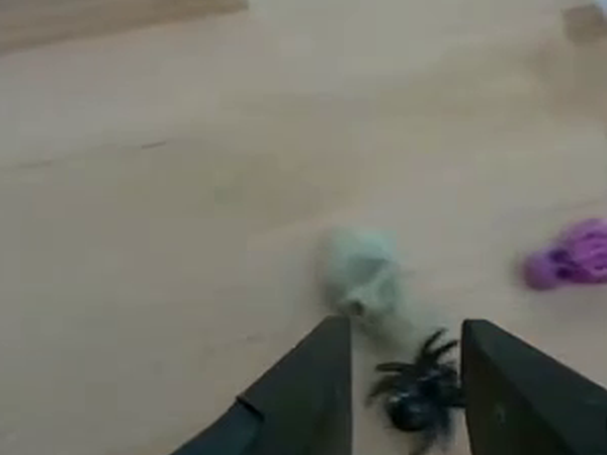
**Question:** I'd like the distance from the camera to the black spider at (x=417, y=399). (in centimeters)
**Answer:** 17.3 cm

**Question:** Taking 8.5 cm as the threshold, is the surface at (x=527, y=53) beyond it from the camera? Answer yes or no.
**Answer:** yes

**Question:** Please report the distance between the lens and the beige skull at (x=361, y=276). (in centimeters)
**Answer:** 18.1 cm

